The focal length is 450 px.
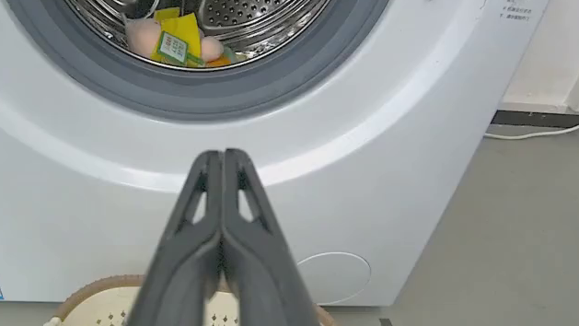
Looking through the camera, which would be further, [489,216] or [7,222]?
[489,216]

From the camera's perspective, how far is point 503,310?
74.6 centimetres

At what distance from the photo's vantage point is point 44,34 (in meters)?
0.365

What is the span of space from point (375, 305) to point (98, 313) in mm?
378

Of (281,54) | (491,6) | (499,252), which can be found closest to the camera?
(491,6)

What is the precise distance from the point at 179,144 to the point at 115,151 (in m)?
0.068

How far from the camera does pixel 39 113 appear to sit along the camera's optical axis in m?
0.412

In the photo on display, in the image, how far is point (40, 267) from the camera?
51.8 cm

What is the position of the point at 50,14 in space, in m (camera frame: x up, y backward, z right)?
(0.130, -0.363, -0.211)

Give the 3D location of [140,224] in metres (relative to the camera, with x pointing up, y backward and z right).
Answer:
(-0.070, -0.496, -0.171)

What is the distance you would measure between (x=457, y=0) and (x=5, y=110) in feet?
1.419

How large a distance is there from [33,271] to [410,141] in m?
0.464

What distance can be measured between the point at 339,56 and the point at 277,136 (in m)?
0.105

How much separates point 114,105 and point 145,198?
0.359ft

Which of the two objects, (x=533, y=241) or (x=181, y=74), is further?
(x=533, y=241)

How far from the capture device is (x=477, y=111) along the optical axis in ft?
1.537

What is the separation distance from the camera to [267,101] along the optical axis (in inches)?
17.48

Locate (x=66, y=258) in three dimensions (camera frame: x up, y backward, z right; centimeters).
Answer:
(-11.5, -51.4, -26.8)

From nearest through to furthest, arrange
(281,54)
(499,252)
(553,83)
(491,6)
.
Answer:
(491,6) < (281,54) < (499,252) < (553,83)

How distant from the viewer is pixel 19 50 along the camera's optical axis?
0.371 meters

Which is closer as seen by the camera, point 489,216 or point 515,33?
point 515,33

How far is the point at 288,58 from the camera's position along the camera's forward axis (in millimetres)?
461

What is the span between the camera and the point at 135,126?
0.440 m
